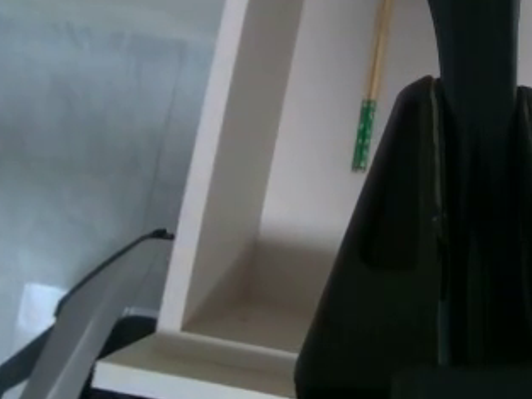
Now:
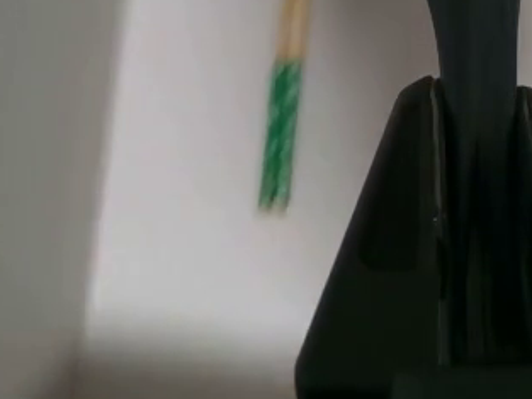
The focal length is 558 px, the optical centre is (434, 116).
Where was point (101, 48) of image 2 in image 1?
[282, 90]
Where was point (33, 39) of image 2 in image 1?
[267, 87]
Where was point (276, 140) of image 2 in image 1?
[361, 139]
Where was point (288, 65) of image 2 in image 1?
[369, 103]
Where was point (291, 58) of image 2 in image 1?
[370, 100]
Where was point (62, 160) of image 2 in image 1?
[266, 141]
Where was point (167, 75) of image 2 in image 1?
[309, 105]
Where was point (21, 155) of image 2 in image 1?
[257, 137]
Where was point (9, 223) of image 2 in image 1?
[251, 166]
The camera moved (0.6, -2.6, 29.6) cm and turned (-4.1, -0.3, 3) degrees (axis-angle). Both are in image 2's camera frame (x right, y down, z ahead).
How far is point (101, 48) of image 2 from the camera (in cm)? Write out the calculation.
In image 1: (282, 90)
Lens distortion: small
Without the rotation = (282, 90) rotated by (4.1, 0.3, -3) degrees = (282, 58)
Shift in x = 282 - 101 = 181 px
Pixels from centre = 282 - 434 = -152 px
Depth = (focal length * move right - pixels from centre * move ahead) / shift = (558 * 0.6 - (-152) * 29.6) / 181 = (334.8 - (-4499.2)) / 181 = 4834 / 181 = 26.7 cm
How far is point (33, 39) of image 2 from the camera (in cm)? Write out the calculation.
In image 1: (267, 87)
Lens distortion: small
Without the rotation = (267, 87) rotated by (4.1, 0.3, -3) degrees = (267, 56)
Shift in x = 267 - 33 = 234 px
Pixels from centre = 267 - 434 = -167 px
Depth = (focal length * move right - pixels from centre * move ahead) / shift = (558 * 0.6 - (-167) * 29.6) / 234 = (334.8 - (-4943.2)) / 234 = 5278 / 234 = 22.6 cm
